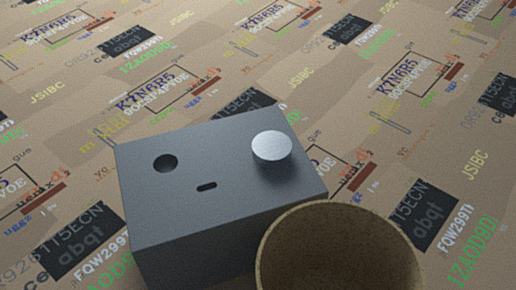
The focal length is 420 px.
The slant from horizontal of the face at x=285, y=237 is 88°.
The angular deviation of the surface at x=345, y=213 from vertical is 1°.
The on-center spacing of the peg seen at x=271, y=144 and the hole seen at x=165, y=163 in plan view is 61 millimetres.
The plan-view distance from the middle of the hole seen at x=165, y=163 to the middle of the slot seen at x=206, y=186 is 30 millimetres.
